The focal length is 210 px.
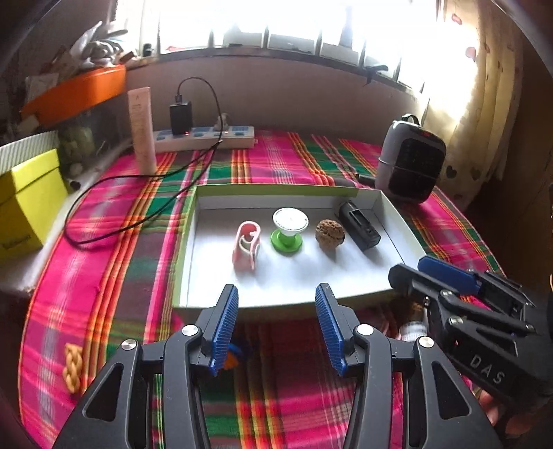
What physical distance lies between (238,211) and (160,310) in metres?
0.14

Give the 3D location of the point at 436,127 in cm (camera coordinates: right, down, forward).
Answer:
(55.4, -37.1, 51.3)

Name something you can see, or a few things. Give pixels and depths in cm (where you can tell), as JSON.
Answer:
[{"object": "black block", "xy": [359, 226], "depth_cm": 23.2}, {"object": "brown walnut", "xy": [329, 233], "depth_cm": 21.2}, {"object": "upright tube", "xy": [141, 131], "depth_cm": 24.8}, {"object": "pink clip", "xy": [246, 249], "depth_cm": 20.1}, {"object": "yellow box", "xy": [24, 204]}, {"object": "black charger", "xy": [181, 119], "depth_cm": 35.0}]

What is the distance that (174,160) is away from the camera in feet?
1.12

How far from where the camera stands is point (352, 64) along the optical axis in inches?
17.29

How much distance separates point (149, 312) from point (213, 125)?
49.2cm

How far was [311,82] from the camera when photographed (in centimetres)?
45.4

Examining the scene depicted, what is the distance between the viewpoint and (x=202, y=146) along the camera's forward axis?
372 millimetres

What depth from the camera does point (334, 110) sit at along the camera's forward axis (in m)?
0.51

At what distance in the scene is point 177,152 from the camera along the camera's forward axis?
364 mm

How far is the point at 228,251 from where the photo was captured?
20.8 centimetres

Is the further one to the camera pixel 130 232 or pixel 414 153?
pixel 414 153

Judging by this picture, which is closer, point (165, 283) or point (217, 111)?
point (165, 283)

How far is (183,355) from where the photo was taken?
0.201 ft

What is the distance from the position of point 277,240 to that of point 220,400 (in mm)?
161

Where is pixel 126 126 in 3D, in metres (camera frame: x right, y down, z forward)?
(-0.400, -0.290, 0.409)

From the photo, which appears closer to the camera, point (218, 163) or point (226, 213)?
point (226, 213)

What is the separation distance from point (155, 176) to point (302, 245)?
0.25 metres
